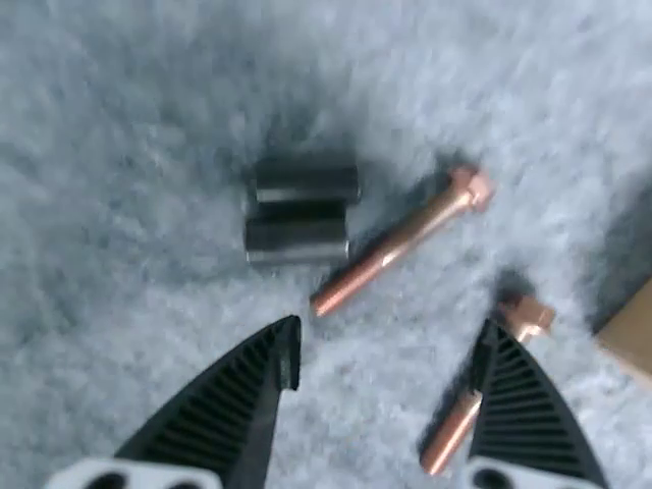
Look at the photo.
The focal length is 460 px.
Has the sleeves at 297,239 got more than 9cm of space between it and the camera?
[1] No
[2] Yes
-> [2]
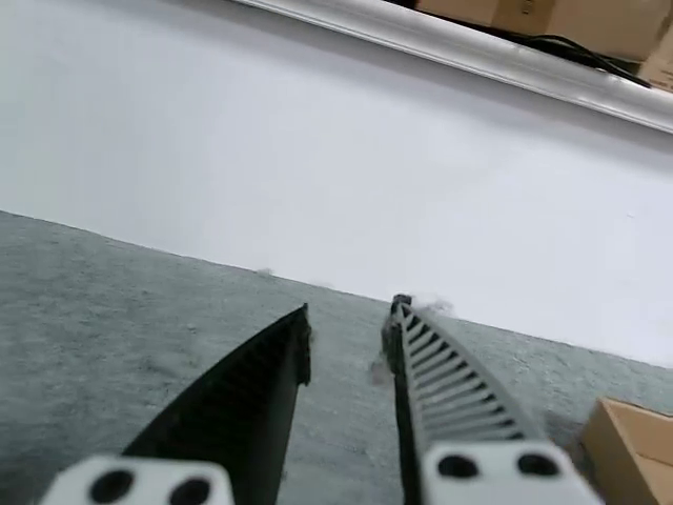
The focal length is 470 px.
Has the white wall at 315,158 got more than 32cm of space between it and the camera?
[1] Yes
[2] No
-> [1]
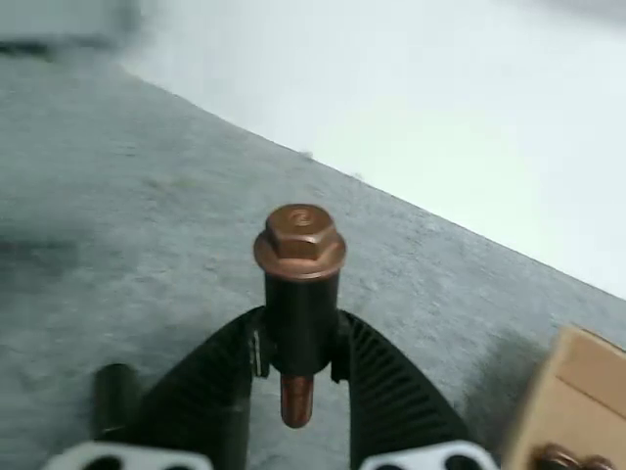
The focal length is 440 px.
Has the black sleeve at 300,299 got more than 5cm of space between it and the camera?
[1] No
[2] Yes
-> [2]
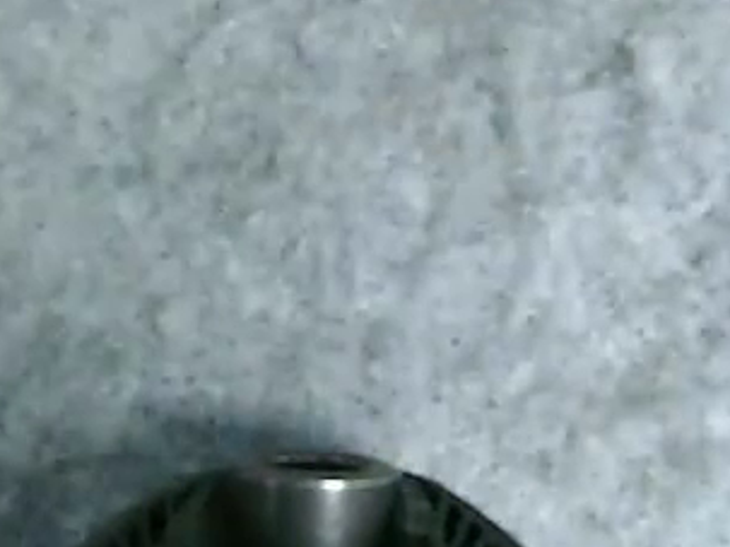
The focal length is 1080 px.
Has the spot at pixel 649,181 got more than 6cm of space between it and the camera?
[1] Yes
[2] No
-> [1]
